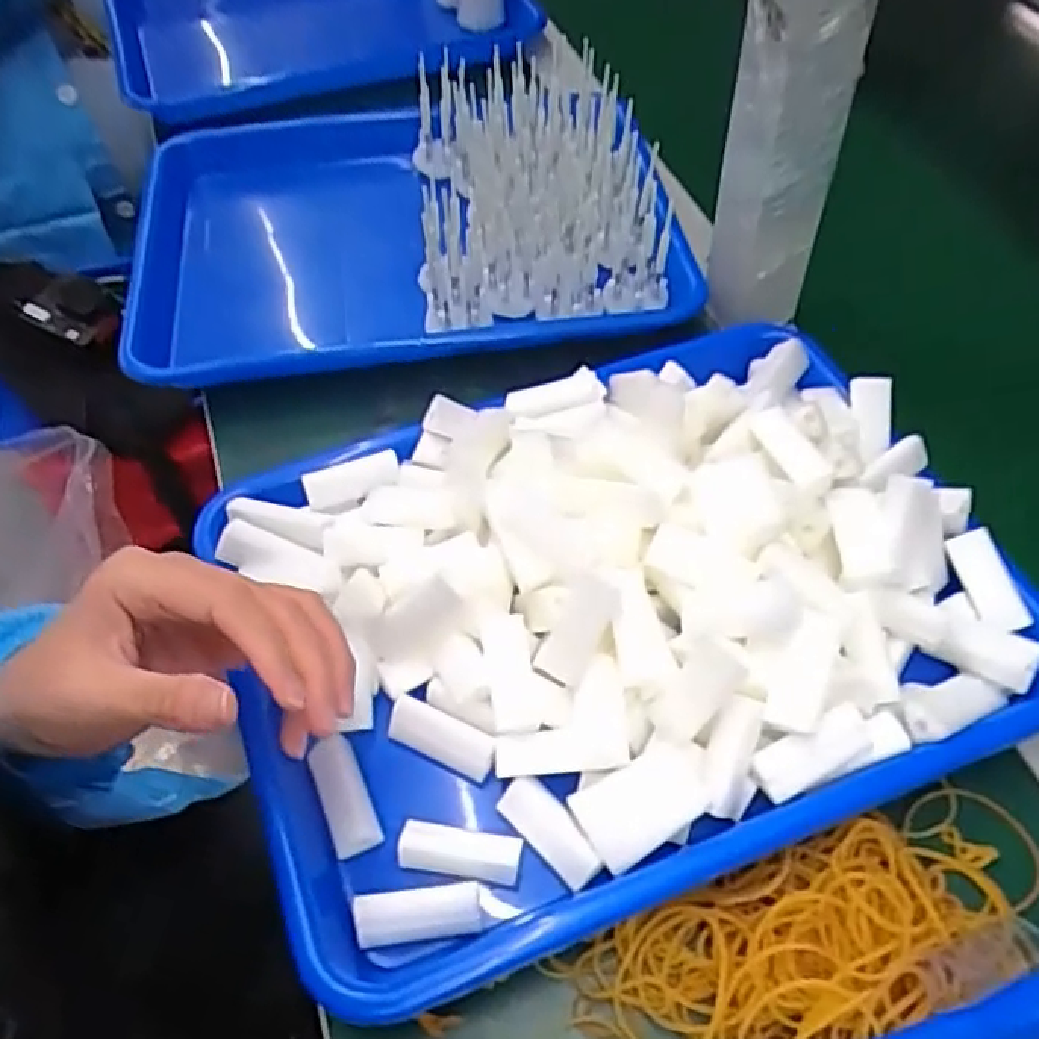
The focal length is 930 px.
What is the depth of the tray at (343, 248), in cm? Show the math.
Opposite edges: (124, 311), (687, 240)
Real size: about 35.5 cm
Size in the image = sqrt((687 - 124)^2 + (311 - 240)^2) = 567 px
Distance from the camera = focal length * real size / size in the image = 930 * 35.5 / 567 = 58.2 cm
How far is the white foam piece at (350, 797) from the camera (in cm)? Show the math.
Opposite edges: (324, 738), (362, 854)
Real size: about 4.9 cm
Size in the image = sqrt((362 - 324)^2 + (854 - 738)^2) = 122 px
Distance from the camera = focal length * real size / size in the image = 930 * 4.9 / 122 = 37.4 cm
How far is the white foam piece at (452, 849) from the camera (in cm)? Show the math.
Opposite edges: (397, 843), (520, 863)
Real size: about 4.7 cm
Size in the image = sqrt((520 - 397)^2 + (863 - 843)^2) = 125 px
Distance from the camera = focal length * real size / size in the image = 930 * 4.7 / 125 = 35.0 cm
